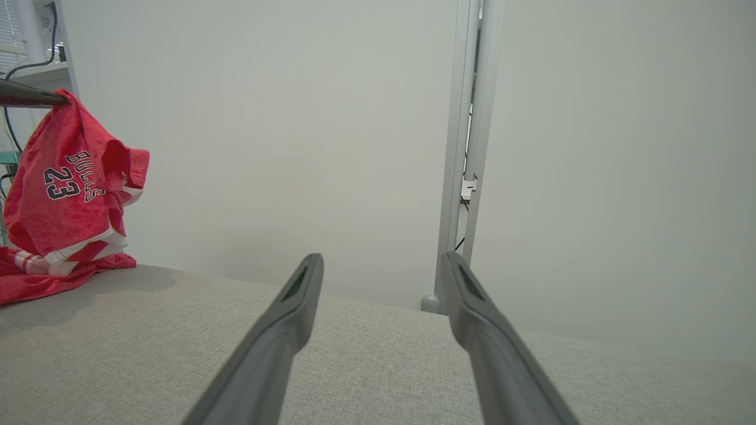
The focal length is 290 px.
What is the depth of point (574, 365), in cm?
25.8
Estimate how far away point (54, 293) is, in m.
0.35
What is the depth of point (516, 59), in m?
0.47
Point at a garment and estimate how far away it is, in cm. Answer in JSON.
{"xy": [64, 182], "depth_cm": 33.3}
